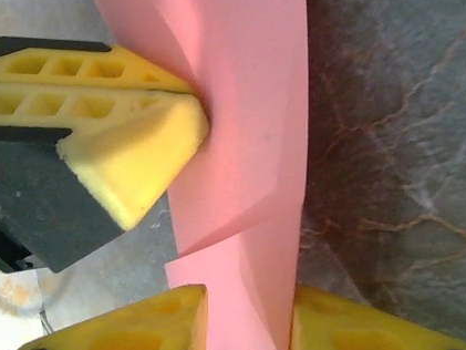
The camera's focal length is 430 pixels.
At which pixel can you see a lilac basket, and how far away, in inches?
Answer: I can't find the lilac basket in this picture.
